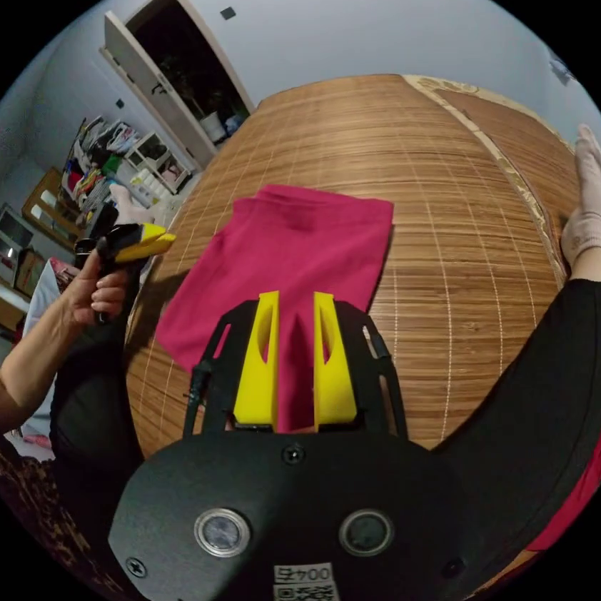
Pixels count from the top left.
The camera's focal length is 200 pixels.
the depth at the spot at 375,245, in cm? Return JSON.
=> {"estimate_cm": 25.6}
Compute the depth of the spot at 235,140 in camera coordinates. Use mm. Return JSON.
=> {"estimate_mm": 662}
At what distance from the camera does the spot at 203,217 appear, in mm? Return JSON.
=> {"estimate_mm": 463}
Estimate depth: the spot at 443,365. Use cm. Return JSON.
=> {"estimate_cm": 20.0}
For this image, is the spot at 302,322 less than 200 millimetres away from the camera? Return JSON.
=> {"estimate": false}
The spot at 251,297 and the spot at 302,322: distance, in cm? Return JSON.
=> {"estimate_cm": 9.5}
